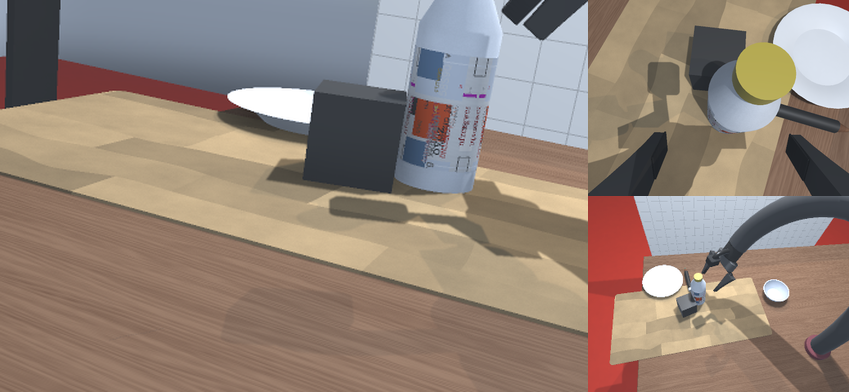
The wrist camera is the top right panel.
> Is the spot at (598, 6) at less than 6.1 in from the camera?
no
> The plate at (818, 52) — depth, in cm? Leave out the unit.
26.0
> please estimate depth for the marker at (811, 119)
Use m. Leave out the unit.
0.222
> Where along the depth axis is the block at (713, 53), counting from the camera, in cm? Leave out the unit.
18.8
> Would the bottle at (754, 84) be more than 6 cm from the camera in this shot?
yes
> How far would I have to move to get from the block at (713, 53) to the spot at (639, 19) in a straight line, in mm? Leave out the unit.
148
